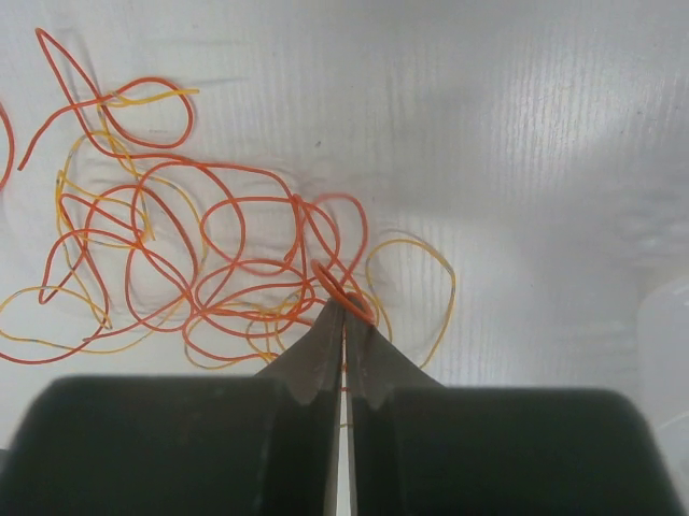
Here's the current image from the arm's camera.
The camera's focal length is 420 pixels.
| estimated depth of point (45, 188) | 10in |
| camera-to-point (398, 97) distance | 7in |
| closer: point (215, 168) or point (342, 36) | point (342, 36) |
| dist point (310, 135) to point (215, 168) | 2in |
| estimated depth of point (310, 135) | 8in |
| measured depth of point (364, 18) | 7in |
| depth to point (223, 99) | 8in |
